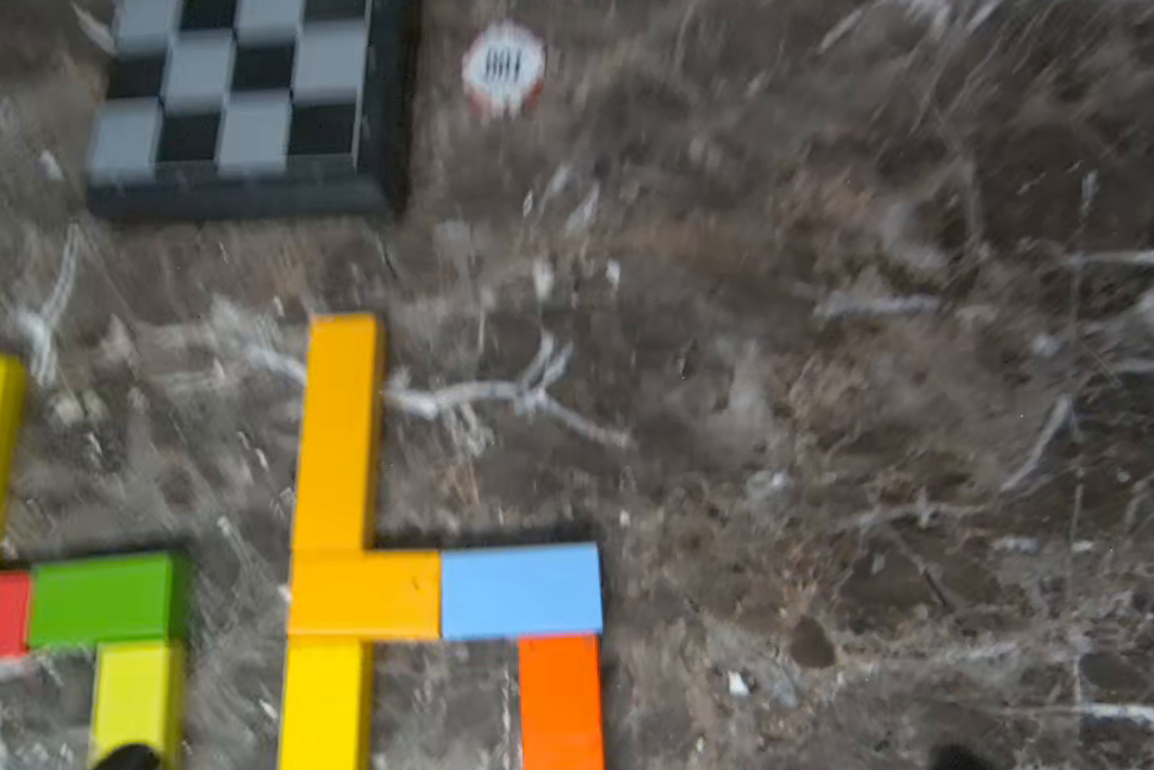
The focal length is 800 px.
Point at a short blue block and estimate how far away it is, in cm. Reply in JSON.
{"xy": [510, 589], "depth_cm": 29.4}
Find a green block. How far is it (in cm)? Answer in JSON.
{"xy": [105, 598], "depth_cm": 31.5}
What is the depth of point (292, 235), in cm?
36.4
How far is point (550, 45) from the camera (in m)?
0.370
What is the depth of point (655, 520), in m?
0.306
